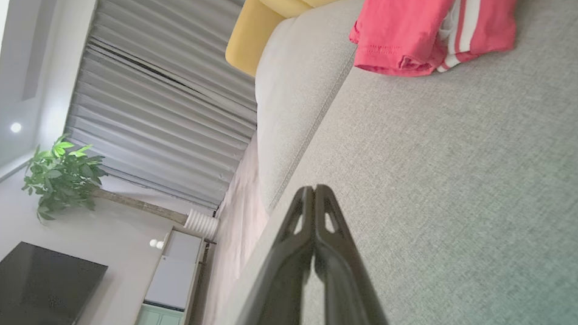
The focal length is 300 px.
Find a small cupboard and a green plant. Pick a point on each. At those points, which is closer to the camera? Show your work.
Small cupboard: at (168, 278), depth ≈ 251.1 cm
Green plant: at (62, 177), depth ≈ 284.5 cm
Depths: 251.1 < 284.5
Closer: small cupboard
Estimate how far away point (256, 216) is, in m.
2.092
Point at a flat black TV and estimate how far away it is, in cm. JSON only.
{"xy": [13, 299], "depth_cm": 201.4}
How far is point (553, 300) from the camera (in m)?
0.113
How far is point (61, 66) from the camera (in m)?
3.160
